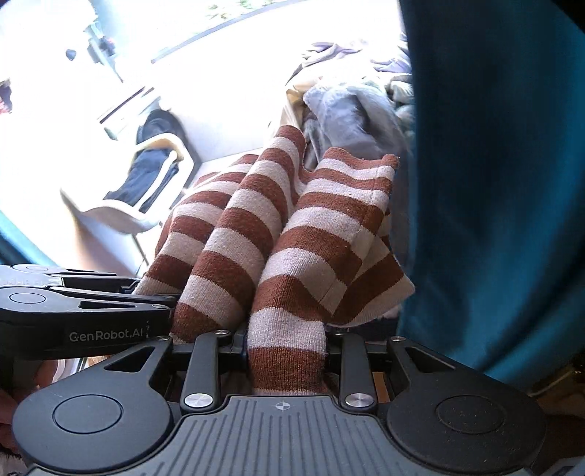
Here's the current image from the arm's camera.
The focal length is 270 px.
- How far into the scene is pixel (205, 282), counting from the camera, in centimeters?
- 10.8cm.
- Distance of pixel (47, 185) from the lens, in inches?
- Roughly 39.9in from the viewpoint.
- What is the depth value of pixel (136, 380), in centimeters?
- Looks like 6.0cm.
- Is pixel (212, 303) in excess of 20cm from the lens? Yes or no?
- No.
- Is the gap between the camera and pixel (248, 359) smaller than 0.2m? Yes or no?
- Yes.
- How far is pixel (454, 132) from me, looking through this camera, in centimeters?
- Maybe 17.9cm.
